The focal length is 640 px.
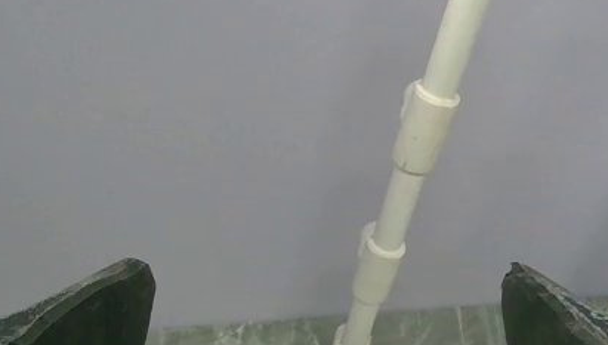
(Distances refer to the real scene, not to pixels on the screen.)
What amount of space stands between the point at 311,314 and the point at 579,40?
494 millimetres

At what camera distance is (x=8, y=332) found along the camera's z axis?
0.331ft

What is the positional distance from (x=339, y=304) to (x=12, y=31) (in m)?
0.535

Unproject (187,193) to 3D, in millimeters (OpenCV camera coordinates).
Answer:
(-126, 24, 712)

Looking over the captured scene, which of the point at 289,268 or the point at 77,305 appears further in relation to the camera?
the point at 289,268

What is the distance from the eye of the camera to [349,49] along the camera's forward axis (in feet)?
2.119

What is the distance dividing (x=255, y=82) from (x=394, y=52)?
146 millimetres

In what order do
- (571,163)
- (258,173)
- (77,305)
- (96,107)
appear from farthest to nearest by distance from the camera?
(571,163), (258,173), (96,107), (77,305)

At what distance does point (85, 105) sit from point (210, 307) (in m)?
0.329

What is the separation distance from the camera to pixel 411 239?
842mm

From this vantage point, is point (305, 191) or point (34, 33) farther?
point (305, 191)

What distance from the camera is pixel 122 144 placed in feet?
2.156

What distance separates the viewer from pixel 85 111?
62.5 centimetres

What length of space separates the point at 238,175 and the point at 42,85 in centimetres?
21.7

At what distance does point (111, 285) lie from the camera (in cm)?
12.7

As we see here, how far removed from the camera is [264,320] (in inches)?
34.15

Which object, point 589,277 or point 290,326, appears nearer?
point 290,326

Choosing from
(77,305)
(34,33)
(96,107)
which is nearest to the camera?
(77,305)

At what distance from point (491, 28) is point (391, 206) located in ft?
0.915

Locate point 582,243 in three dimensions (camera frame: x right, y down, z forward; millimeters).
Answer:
(425, 108, 941)

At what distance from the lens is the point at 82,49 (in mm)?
588

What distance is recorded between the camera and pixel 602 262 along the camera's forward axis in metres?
0.984

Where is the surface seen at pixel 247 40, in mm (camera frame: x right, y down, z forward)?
(-52, -124, 616)
